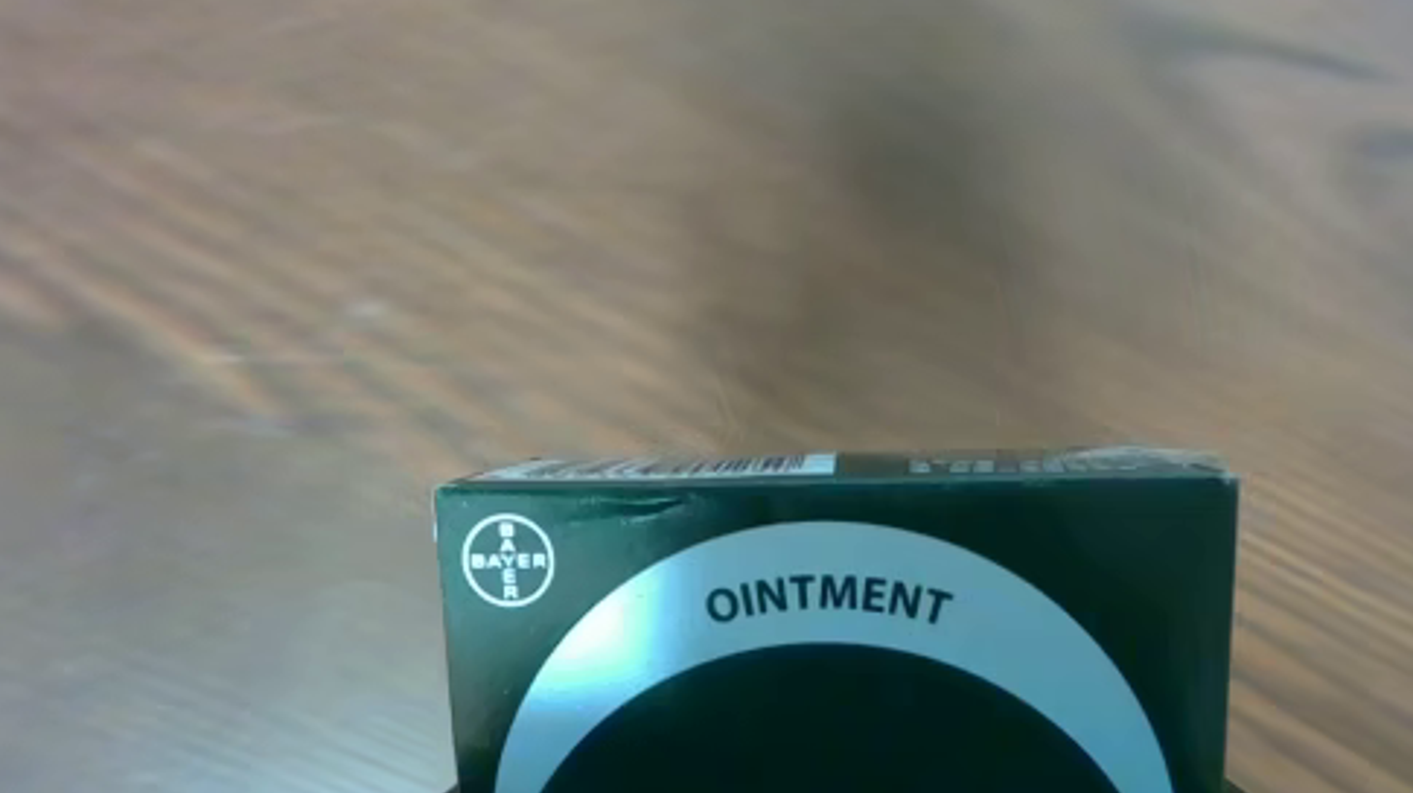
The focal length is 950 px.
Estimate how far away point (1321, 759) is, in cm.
32.5
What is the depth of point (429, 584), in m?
0.268
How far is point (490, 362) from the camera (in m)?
0.279
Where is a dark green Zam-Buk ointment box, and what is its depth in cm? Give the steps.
Location: (840, 674)
Edges: (455, 728), (1225, 728)
Size in pixels = 1225 - 455 = 770 px
True size ≈ 6.2 cm
Depth = focal length · true size / size in pixels = 950 · 6.2 / 770 = 7.6 cm
